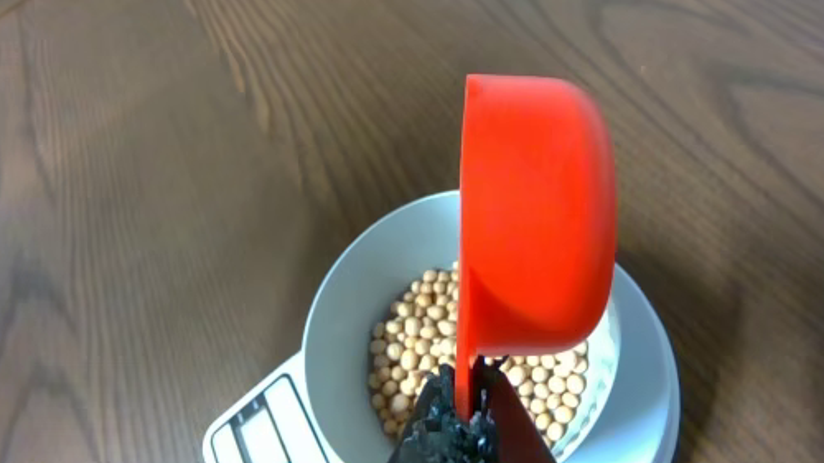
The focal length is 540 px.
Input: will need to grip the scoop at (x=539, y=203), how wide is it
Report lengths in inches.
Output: Probably around 1.1in.
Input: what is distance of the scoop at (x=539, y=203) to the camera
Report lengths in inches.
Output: I'd estimate 3.5in.
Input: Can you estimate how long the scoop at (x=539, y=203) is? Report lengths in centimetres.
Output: Best guess, 5.3cm.
